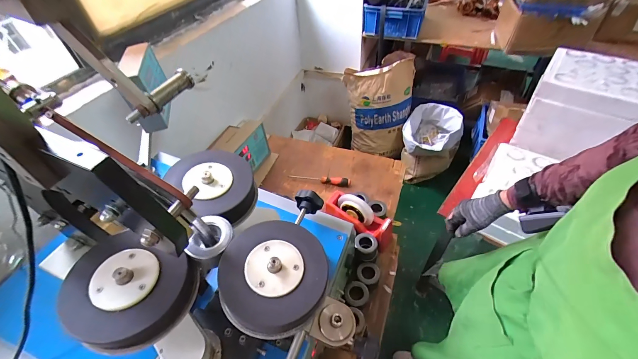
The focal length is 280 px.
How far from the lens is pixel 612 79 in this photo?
0.725 metres

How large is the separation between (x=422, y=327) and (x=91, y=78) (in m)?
1.470

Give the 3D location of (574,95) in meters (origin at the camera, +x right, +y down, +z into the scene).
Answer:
(0.677, -0.222, 0.754)

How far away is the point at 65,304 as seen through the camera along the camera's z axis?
0.302m

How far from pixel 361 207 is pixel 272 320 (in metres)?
0.501

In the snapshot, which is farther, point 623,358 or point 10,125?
point 10,125

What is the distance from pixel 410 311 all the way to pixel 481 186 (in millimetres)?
835

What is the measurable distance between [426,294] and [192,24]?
1431mm

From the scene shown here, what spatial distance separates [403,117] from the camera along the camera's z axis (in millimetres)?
1654

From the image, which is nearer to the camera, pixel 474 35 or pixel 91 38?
pixel 91 38

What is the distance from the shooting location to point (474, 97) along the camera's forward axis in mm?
1756

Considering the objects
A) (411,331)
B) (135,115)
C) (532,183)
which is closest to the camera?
(135,115)

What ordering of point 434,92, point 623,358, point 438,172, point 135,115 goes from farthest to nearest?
point 434,92 → point 438,172 → point 623,358 → point 135,115

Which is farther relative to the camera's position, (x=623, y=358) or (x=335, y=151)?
(x=335, y=151)

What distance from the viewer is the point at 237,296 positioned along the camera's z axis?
320mm

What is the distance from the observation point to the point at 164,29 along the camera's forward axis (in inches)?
37.54

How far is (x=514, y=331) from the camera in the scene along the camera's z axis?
1.316ft

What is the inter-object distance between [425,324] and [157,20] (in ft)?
5.024

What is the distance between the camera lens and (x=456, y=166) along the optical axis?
68.83 inches

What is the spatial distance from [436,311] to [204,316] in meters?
1.049

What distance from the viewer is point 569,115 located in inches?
31.04

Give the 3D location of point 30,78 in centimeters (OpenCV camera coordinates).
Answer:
(-78.4, -27.5, 77.4)

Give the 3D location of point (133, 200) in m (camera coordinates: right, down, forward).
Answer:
(-0.168, 0.019, 0.258)
